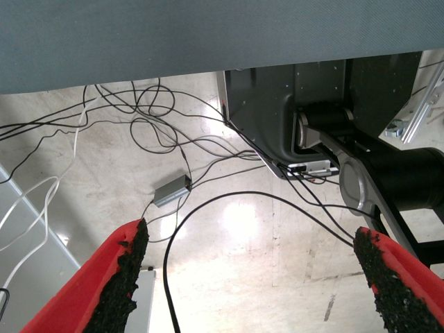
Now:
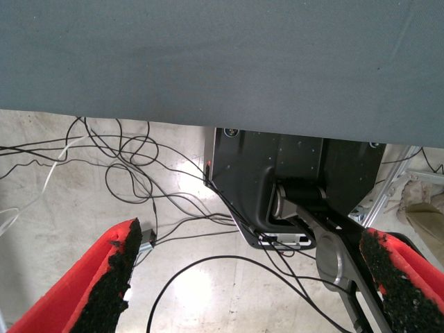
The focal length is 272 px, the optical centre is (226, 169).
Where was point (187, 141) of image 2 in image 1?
[201, 82]
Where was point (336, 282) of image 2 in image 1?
[359, 207]
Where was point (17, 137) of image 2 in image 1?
[42, 109]
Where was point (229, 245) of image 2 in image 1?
[263, 178]
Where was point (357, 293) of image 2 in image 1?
[381, 215]
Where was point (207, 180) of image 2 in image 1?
[225, 121]
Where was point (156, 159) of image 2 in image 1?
[173, 108]
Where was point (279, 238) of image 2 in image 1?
[308, 167]
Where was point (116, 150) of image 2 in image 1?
[133, 105]
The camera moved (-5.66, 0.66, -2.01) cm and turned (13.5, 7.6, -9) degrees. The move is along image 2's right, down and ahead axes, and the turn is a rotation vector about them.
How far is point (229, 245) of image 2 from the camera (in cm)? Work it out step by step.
Same point in image 1: (263, 178)
Lens distortion: small
Corrected for the turn = (263, 178) rotated by (-13.5, -7.6, 9) degrees = (220, 246)
Shift in x = 220 - 229 = -9 px, too small to triangulate
Depth by eye ~ 162.6 cm
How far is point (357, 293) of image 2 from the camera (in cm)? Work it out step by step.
Same point in image 1: (381, 215)
Lens distortion: small
Corrected for the turn = (381, 215) rotated by (-13.5, -7.6, 9) degrees = (332, 302)
Shift in x = 332 - 357 = -25 px
Pixels from centre = 332 - 226 = 106 px
Depth = (focal length * move right - pixels from centre * move ahead) / shift = (272 * (-5.66) - 106 * (-2.01)) / (-25) = (-1539.52 - (-213.06)) / (-25) = -1326.46 / (-25) = 53.1 cm
